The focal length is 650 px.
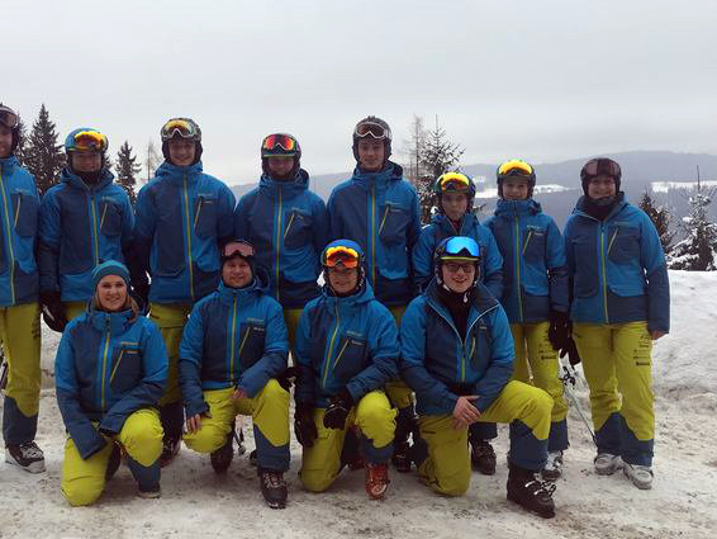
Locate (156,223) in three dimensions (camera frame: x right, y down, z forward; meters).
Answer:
(-1.71, -0.39, 5.38)

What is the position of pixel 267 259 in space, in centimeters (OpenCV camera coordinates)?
(-77, -9, 545)

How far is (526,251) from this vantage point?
561 cm

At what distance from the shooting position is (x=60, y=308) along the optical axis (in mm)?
5303

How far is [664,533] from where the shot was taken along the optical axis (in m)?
4.66

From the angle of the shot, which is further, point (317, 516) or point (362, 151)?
point (362, 151)

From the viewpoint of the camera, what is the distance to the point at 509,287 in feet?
18.4

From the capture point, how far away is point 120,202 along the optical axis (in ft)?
17.5

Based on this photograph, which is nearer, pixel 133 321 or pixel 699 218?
pixel 133 321

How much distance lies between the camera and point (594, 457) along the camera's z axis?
6205 millimetres

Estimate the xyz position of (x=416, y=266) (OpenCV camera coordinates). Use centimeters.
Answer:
(50, -3, 565)

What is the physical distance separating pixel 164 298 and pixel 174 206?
2.60ft

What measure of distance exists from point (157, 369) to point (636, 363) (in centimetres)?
387

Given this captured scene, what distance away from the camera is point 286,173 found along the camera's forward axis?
17.9 feet

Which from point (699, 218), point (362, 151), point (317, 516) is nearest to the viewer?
point (317, 516)

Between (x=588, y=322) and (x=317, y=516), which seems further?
(x=588, y=322)

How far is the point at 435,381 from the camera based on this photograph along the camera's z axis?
4.90 metres

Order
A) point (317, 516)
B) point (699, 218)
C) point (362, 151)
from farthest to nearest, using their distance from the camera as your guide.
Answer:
1. point (699, 218)
2. point (362, 151)
3. point (317, 516)

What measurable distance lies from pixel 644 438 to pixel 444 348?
1995 millimetres

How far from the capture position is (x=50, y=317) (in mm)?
5403

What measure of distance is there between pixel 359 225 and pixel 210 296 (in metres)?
1.37

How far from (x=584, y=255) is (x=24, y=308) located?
4670 mm

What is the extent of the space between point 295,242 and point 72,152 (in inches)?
78.2
